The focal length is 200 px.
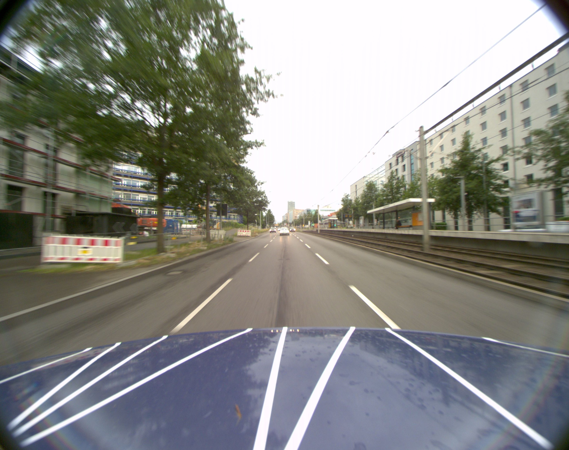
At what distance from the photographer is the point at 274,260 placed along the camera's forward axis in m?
9.65

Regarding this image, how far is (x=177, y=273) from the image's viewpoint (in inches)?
300

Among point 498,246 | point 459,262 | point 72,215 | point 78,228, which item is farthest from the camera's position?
point 72,215

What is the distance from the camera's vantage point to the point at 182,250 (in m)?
12.9

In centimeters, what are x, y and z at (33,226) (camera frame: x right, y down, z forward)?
(-1382, -4, 1096)

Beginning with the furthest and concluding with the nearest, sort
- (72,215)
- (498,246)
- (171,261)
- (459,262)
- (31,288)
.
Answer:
(72,215), (498,246), (171,261), (459,262), (31,288)

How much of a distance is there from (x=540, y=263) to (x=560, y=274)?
233 cm

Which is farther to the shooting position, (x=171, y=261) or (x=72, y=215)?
(x=72, y=215)

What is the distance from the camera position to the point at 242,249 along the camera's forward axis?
15.3 m

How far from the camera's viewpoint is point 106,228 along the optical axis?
15831 millimetres

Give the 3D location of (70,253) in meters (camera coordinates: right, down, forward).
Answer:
(-11.80, 1.46, 10.96)

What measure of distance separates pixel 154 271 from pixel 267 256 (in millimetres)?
5259

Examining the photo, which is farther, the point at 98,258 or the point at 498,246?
the point at 498,246

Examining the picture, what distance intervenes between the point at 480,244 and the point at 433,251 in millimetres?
3005

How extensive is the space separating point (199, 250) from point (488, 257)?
53.7 ft

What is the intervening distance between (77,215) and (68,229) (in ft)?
8.38

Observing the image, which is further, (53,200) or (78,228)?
(53,200)

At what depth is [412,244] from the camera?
16.9 meters

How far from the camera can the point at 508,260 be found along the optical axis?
9273mm

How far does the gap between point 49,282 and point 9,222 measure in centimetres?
821

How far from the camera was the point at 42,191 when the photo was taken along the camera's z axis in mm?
13802

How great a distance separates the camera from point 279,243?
1924cm

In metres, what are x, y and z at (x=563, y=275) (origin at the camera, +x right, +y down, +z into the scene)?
(9.03, 1.55, 6.48)
